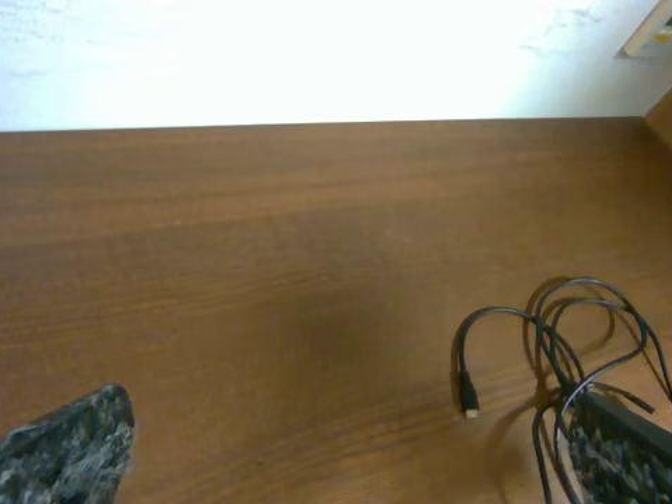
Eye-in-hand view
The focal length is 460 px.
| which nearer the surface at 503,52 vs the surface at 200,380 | the surface at 200,380 |
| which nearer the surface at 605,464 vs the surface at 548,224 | the surface at 605,464 |
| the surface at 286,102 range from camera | 58.6 centimetres |
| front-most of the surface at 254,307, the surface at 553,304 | the surface at 254,307 |
